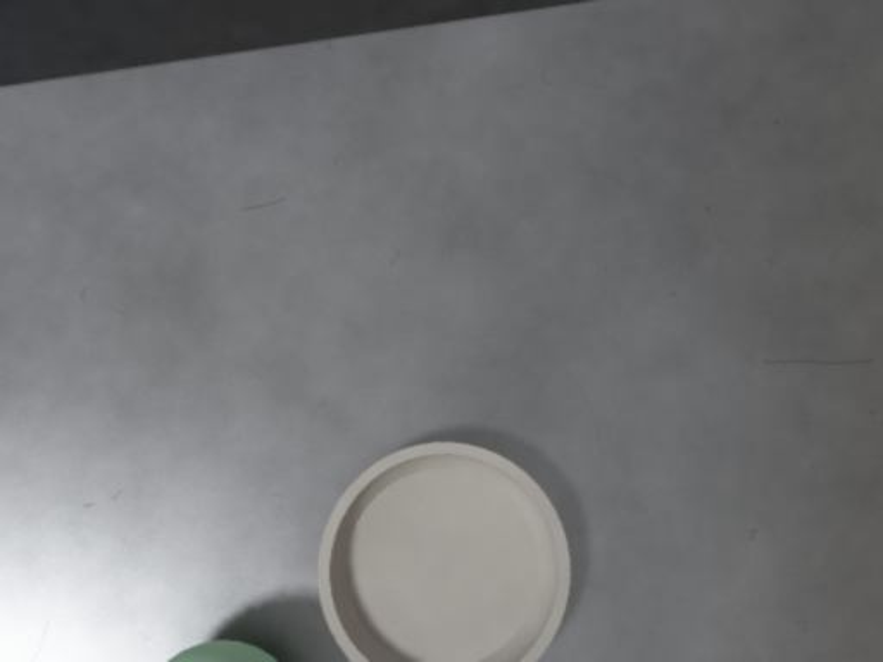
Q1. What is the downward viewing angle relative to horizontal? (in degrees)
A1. ~80°

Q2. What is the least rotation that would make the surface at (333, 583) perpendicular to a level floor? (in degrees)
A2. ~26°

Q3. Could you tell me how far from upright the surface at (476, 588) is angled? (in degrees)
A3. ~90°

